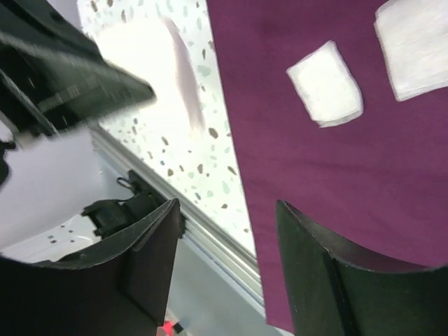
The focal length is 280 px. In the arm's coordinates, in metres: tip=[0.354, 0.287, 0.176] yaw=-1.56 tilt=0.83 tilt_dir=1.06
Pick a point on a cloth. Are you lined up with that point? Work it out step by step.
Cloth: at (367, 176)
Where the gripper would land if lowered straight down: (348, 130)
Gap right in the picture ≈ 0.027 m
Gap up in the picture ≈ -0.039 m
Picture right, in the arm's axes = (cos(yaw), sin(yaw)) = (cos(-1.56), sin(-1.56)) = (0.011, -1.000)
Picture up, in the arm's axes = (-sin(yaw), cos(yaw)) = (1.000, 0.011)
Move = gap right * picture right + gap up * picture up = 0.027 * (0.011, -1.000) + (-0.039) * (1.000, 0.011) = (-0.039, -0.027) m
New position = tip + move = (0.354, 0.287) + (-0.039, -0.027) = (0.315, 0.260) m
Distance to move = sqrt((-0.039)^2 + (-0.027)^2) = 0.047 m
Lined up (within 0.02 m)? 0.047 >= 0.02, so no
